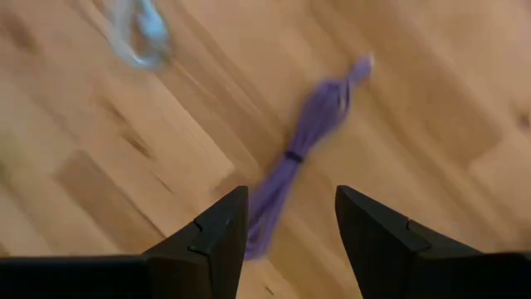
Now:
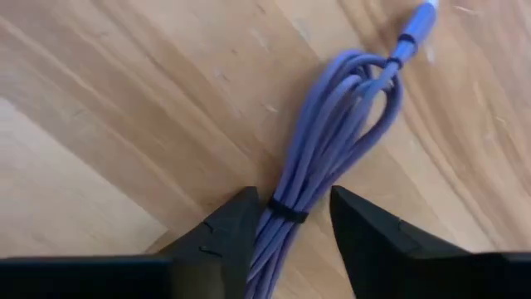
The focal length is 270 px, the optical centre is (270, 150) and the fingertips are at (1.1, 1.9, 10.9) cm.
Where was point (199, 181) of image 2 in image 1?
[252, 140]
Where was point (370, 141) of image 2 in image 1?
[338, 121]
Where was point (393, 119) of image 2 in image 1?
[349, 110]
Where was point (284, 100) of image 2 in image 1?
[294, 101]
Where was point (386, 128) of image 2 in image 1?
[346, 115]
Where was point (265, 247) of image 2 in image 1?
[276, 182]
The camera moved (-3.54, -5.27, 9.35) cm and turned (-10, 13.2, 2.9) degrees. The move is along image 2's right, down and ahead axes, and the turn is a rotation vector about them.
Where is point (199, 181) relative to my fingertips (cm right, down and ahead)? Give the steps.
In image 1: (252, 140)
Lens distortion: small
Corrected for the turn = (252, 140) rotated by (10, -13.2, -2.9) degrees = (184, 93)
Disparity in y = 93 - 181 = -88 px
Pixels from centre = 93 - 150 = -57 px
Depth = (focal length · move down - pixels from centre · move ahead) / disparity = (270 · (-5.27) - (-57) · 9.35) / (-88) = (-1422.9 - (-532.95)) / (-88) = -889.95 / (-88) = 10.1 cm
Right of the camera = (x - centre x) · depth / focal length = (199 - 270) · 10.1 / 270 = -2.7 cm
Down from the camera = (y - centre y) · depth / focal length = (181 - 150) · 10.1 / 270 = 1.2 cm
Offset = (right, down, depth) - fingertips = (-2.7, 1.2, 10.1) - (1.1, 1.9, 10.9) = (-3.8, -0.7, -0.8) cm
Would closing now pinch that exact spot? maybe
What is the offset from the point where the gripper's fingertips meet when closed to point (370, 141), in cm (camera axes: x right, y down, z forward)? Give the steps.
In image 1: (338, 121)
Lens distortion: small
Corrected for the turn = (338, 121) rotated by (10, -13.2, -2.9) degrees = (273, 71)
Disparity in x = 273 - 370 = -97 px
Pixels from centre = 273 - 270 = 3 px
Depth = (focal length · move right - pixels from centre · move ahead) / disparity = (270 · (-3.54) - 3 · 9.35) / (-97) = (-955.8 - 28.05) / (-97) = -983.85 / (-97) = 10.1 cm
Right of the camera = (x - centre x) · depth / focal length = (370 - 270) · 10.1 / 270 = 3.7 cm
Down from the camera = (y - centre y) · depth / focal length = (141 - 150) · 10.1 / 270 = -0.3 cm
Offset = (right, down, depth) - fingertips = (3.7, -0.3, 10.1) - (1.1, 1.9, 10.9) = (2.6, -2.2, -0.8) cm
Would closing now pinch that exact spot? no
